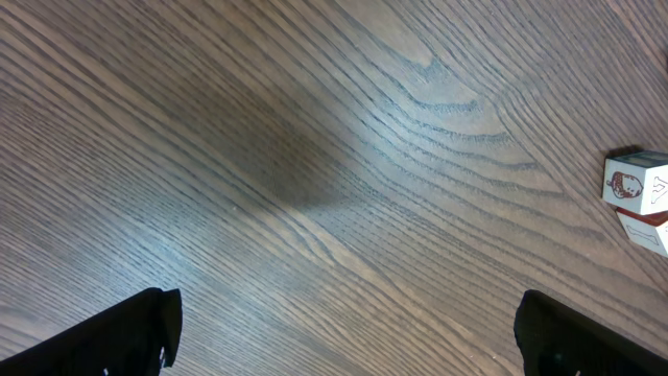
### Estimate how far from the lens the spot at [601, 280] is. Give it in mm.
262 millimetres

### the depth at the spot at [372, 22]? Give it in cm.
19.0 centimetres

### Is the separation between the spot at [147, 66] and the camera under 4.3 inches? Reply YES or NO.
NO

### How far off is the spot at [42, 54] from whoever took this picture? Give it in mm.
176 millimetres

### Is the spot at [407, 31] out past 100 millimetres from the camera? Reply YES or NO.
YES

